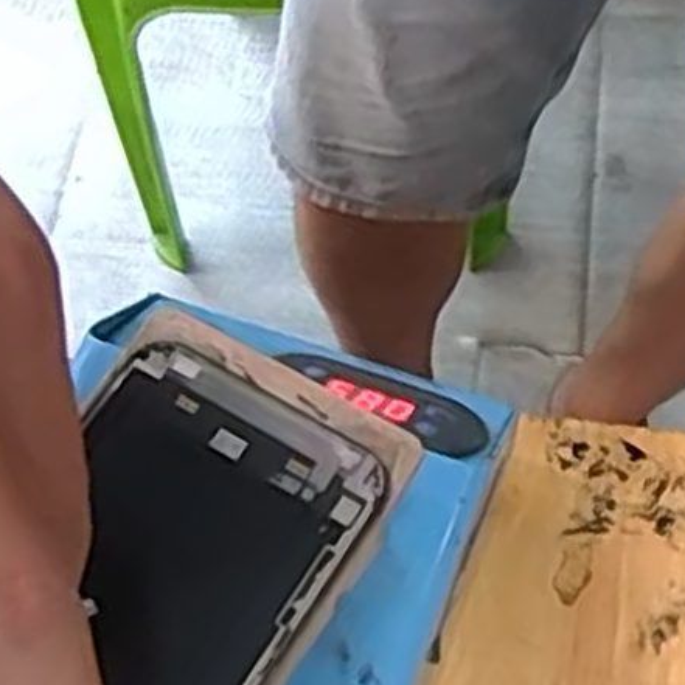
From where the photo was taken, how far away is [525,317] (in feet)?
4.15

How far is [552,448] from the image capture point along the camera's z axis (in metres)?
0.43

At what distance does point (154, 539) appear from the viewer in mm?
282

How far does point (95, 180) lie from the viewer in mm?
1398

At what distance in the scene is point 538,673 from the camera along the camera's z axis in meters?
0.40

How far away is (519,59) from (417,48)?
0.06m

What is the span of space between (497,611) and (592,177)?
991 mm

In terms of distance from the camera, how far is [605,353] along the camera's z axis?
3.283 feet

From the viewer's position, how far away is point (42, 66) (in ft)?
4.85

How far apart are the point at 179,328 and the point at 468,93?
1.289 ft

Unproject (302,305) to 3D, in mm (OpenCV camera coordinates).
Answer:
(-42, -39, 1292)

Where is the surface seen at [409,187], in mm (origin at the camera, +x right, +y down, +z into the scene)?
(41, -92, 727)

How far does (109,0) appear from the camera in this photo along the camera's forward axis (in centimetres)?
102.0

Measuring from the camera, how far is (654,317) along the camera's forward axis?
36.14 inches

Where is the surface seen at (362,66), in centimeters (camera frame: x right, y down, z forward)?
(1.1, -14.6, 65.0)

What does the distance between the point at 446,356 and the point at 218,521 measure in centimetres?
97.8

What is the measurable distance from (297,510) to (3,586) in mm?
101

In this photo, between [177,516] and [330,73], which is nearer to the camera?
[177,516]

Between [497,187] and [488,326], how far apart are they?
525 mm
